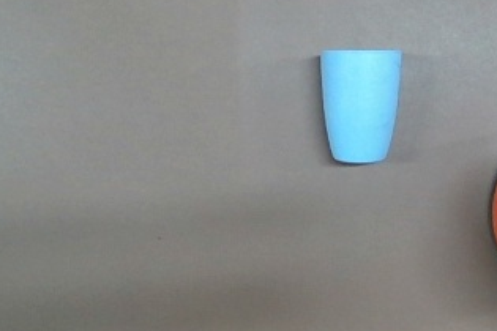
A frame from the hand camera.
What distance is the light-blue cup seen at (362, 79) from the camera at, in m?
Estimated at 0.557 m.
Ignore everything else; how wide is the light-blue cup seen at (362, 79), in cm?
Close to 6.9 cm.
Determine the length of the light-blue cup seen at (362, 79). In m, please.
around 0.106 m
